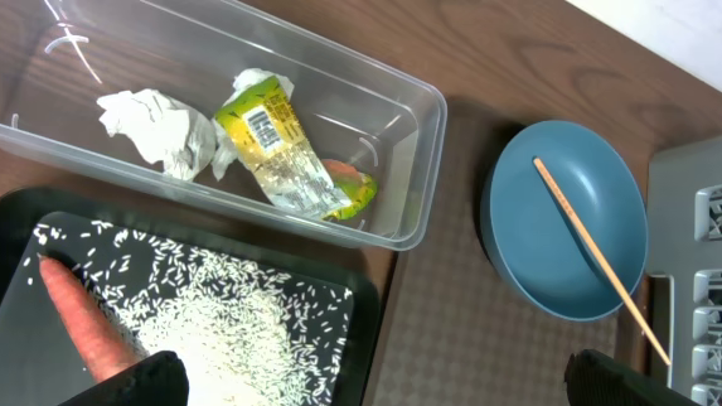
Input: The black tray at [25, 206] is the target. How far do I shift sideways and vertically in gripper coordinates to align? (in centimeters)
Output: Go 25.3 centimeters to the left and 4.3 centimeters down.
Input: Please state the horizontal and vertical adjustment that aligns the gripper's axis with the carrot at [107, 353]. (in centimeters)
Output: Aligning the claw with the carrot at [107, 353] in the gripper's frame takes 18.5 centimeters to the left and 13.0 centimeters down.
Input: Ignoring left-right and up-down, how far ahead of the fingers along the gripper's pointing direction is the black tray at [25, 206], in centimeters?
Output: Something like 19.8 centimeters.
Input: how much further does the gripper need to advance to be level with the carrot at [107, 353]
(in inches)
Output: Approximately 5.6 inches.
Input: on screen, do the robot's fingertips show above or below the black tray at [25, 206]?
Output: In the image, the robot's fingertips are below the black tray at [25, 206].
